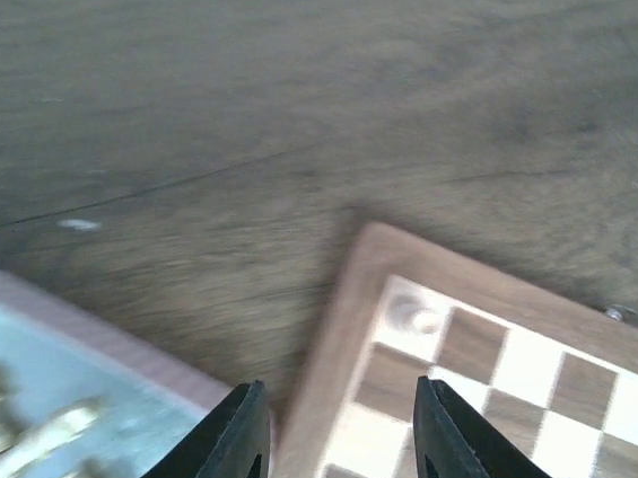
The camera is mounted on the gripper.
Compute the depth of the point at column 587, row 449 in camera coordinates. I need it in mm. 206 mm
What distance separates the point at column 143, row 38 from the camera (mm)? 250 mm
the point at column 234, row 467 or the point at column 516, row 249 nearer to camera the point at column 234, row 467
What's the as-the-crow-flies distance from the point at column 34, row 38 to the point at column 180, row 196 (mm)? 118 mm
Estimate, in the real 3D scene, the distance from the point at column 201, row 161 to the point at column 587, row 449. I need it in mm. 245 mm
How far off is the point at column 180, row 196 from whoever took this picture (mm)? 238 mm
